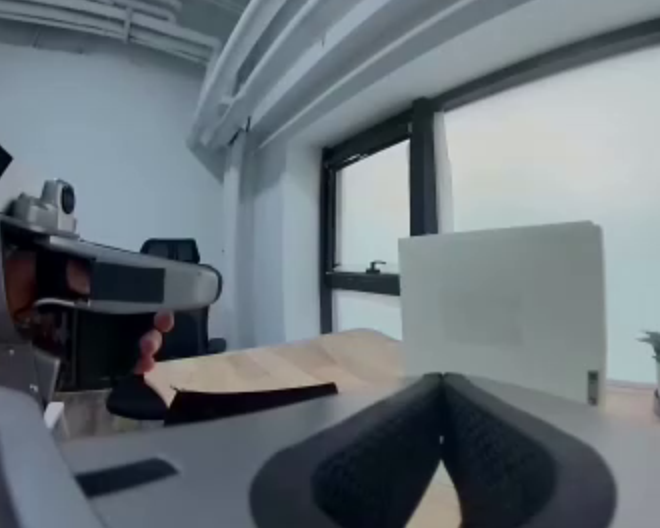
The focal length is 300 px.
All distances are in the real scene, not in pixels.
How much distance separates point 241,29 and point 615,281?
179.9cm

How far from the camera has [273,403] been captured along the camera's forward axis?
64.4cm

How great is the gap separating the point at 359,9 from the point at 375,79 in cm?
30.7

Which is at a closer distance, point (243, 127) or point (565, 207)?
point (565, 207)

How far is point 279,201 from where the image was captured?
2077 mm

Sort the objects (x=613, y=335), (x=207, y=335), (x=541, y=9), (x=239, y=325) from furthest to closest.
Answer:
(x=239, y=325) > (x=207, y=335) > (x=613, y=335) > (x=541, y=9)

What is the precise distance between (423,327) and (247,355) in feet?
2.570

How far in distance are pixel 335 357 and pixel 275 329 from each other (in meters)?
1.298

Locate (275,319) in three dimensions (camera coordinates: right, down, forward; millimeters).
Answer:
(-376, 369, 2149)

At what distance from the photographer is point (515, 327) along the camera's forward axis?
25.6 cm

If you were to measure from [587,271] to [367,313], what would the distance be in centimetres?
161.9

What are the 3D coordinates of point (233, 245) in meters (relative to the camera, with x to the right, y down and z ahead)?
(-0.750, -0.136, 2.439)

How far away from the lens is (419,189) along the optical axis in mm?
1309

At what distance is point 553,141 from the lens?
818mm

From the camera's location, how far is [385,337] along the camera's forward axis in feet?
3.639

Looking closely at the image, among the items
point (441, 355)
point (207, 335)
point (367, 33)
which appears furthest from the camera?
point (207, 335)

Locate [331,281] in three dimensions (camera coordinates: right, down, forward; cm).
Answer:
(0.4, 11.3, 207.0)

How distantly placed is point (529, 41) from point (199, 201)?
2.651 meters

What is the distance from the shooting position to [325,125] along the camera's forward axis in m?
1.679

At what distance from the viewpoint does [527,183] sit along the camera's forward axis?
0.927m

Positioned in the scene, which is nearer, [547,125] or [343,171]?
[547,125]

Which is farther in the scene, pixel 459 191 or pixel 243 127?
pixel 243 127

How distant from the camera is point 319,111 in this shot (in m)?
1.636
